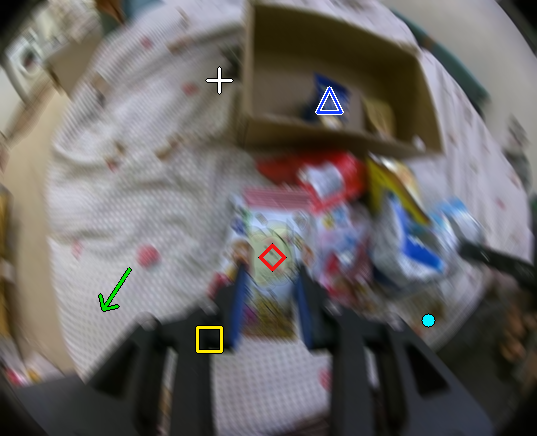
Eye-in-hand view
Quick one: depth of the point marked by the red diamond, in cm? 10.9 centimeters
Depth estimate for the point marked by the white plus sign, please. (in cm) 26.6 centimeters
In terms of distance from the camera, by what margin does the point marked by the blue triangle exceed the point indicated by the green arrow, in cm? 9.4 centimeters
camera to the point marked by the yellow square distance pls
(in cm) 6.4 centimeters
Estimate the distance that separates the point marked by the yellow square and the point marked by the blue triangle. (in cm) 27.6 centimeters
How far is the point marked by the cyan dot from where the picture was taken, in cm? 18.3 centimeters
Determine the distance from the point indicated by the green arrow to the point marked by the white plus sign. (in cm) 34.0 centimeters
